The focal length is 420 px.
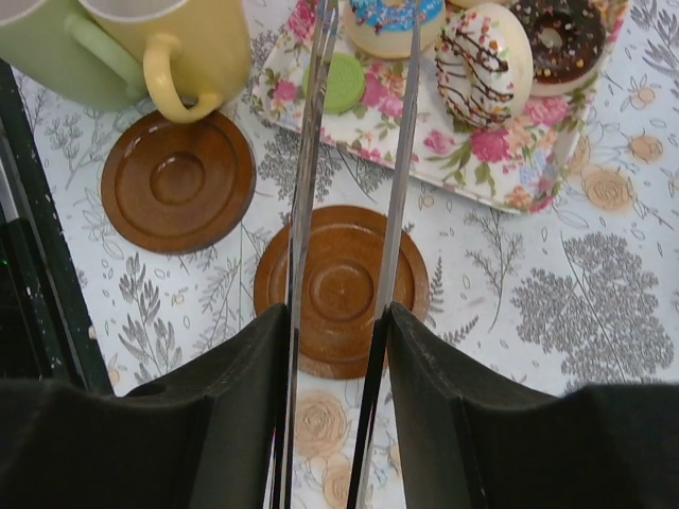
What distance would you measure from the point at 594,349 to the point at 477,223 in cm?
10.3

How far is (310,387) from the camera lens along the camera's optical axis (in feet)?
0.85

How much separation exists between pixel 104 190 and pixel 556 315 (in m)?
0.31

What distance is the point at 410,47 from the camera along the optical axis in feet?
0.91

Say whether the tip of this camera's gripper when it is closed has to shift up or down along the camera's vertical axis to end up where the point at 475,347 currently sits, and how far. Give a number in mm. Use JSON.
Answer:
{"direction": "down", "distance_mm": 35}

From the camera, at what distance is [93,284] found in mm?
288

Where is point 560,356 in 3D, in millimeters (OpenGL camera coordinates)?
(133, -59, -250)

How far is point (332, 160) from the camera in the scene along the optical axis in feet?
0.95

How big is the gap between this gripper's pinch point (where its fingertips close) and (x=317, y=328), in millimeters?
112

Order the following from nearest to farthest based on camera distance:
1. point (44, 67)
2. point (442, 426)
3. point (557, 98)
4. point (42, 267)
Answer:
point (442, 426) < point (44, 67) < point (557, 98) < point (42, 267)

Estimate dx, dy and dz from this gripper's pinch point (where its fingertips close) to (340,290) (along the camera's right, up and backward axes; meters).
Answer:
(0.001, 0.000, -0.114)

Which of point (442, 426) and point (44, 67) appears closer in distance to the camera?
point (442, 426)

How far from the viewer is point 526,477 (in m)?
0.05

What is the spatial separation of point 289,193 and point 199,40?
105 millimetres

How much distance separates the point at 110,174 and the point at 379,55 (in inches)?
8.08

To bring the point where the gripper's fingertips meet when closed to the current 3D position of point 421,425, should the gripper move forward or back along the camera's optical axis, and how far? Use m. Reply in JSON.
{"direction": "back", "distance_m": 0.063}

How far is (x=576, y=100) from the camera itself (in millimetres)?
272

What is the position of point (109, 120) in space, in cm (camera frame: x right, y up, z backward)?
(-17.6, 10.6, -31.5)

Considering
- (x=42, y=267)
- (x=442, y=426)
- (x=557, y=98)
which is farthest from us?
(x=42, y=267)

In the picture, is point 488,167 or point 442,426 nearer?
point 442,426

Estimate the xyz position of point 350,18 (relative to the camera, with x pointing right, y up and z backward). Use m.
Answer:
(0.007, 0.163, -0.281)

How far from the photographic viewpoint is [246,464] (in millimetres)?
87

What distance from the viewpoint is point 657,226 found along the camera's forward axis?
260 mm

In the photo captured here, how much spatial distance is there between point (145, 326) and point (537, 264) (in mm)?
259

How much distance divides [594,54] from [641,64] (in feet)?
0.18

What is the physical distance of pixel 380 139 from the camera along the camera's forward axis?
28.6cm

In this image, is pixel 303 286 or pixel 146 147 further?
pixel 146 147
